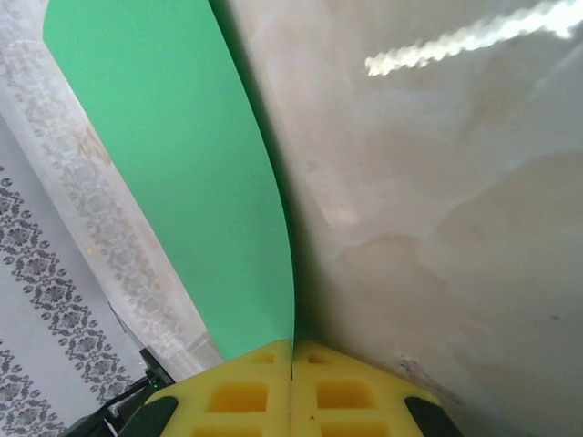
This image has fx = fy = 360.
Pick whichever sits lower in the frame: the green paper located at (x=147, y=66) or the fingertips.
the fingertips
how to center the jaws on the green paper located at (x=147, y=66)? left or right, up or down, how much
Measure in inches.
left: 1.4, then up: 2.7
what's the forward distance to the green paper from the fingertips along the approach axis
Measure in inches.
1.0
